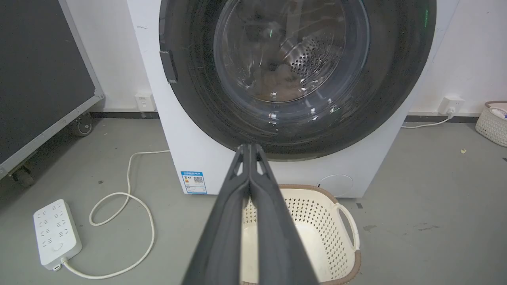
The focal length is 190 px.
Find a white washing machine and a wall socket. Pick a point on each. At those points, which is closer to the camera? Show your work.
White washing machine: pixel (289, 75), depth: about 44.7 cm
Wall socket: pixel (451, 102), depth: about 98.2 cm
Compare the depths: 44.7 < 98.2
Closer to the camera: white washing machine
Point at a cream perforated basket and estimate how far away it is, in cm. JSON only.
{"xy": [333, 252], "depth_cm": 48.3}
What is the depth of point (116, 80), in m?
1.021
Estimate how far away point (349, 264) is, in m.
0.394
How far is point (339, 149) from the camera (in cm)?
45.8
